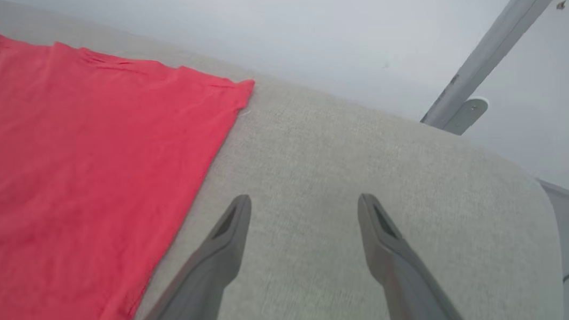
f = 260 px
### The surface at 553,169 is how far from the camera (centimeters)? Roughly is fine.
56 centimeters

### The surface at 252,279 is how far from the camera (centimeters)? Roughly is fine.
24 centimeters

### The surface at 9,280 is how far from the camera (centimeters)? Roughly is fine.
23 centimeters

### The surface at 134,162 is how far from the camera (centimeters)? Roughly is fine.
29 centimeters

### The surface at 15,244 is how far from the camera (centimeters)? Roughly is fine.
24 centimeters

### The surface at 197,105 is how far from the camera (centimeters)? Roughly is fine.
32 centimeters

